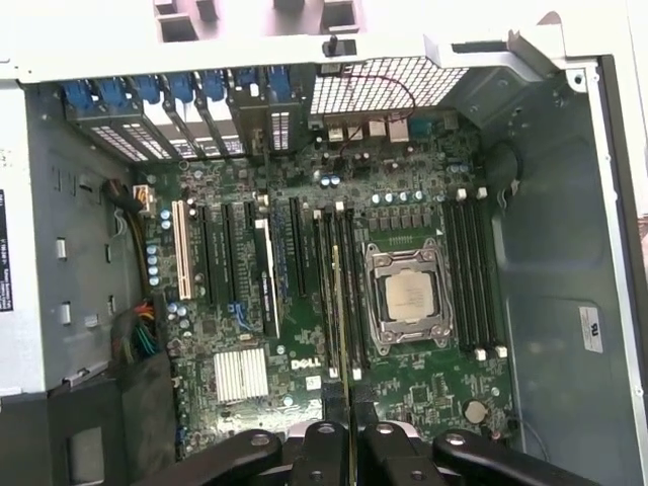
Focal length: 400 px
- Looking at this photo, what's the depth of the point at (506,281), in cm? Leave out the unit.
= 37.3
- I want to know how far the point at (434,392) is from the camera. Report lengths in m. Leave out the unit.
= 0.371
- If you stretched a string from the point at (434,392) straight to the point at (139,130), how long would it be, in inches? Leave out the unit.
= 13.1
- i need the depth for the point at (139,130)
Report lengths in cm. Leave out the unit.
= 28.2
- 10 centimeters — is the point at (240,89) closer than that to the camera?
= no
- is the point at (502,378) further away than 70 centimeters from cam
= no
